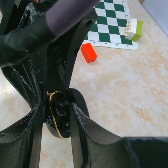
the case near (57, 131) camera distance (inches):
6
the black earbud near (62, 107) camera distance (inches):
6
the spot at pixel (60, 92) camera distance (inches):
6
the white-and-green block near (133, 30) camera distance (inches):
20
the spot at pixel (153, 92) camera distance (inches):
18
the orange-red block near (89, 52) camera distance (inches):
17
